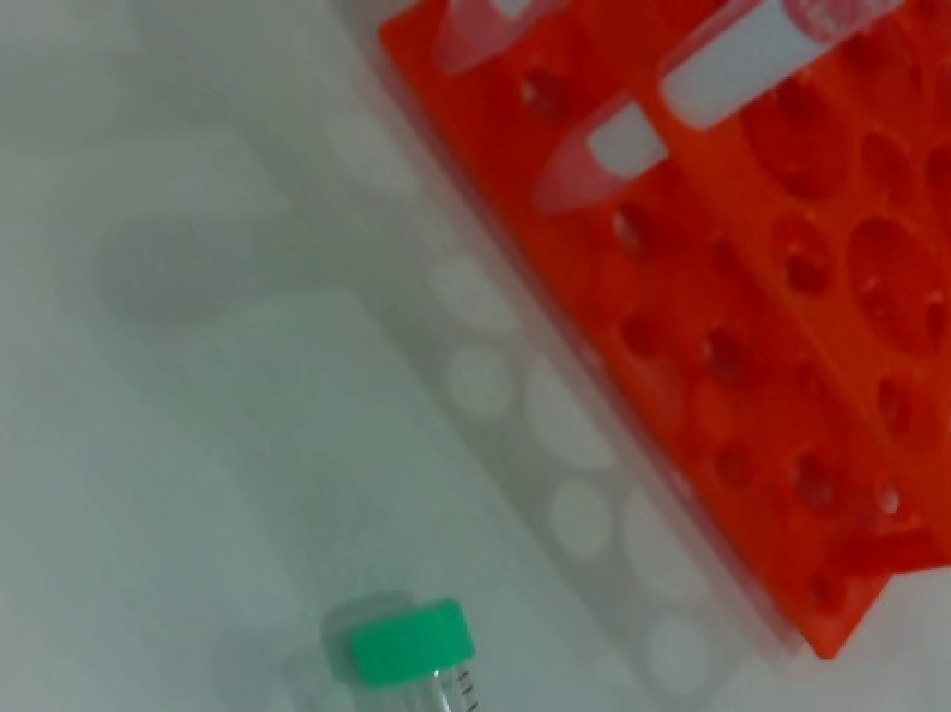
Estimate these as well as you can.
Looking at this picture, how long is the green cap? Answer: About 2.2 cm.
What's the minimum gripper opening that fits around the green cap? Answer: Looks like 1.2 cm.
